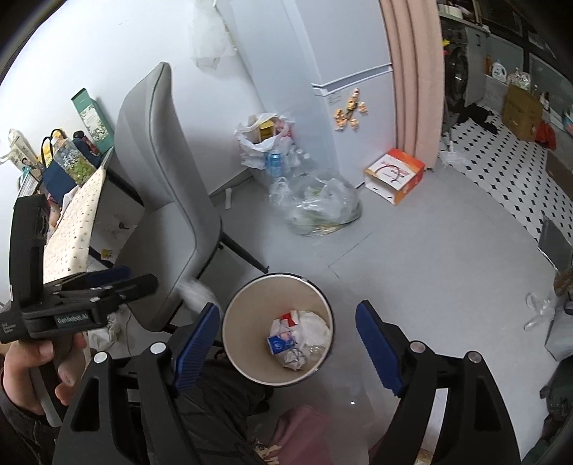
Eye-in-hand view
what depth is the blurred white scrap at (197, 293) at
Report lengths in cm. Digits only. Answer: 53.9
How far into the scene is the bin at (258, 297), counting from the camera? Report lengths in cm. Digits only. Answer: 52.2
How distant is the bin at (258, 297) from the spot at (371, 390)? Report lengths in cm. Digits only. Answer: 53.0
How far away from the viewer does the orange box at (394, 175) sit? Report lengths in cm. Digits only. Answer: 90.8
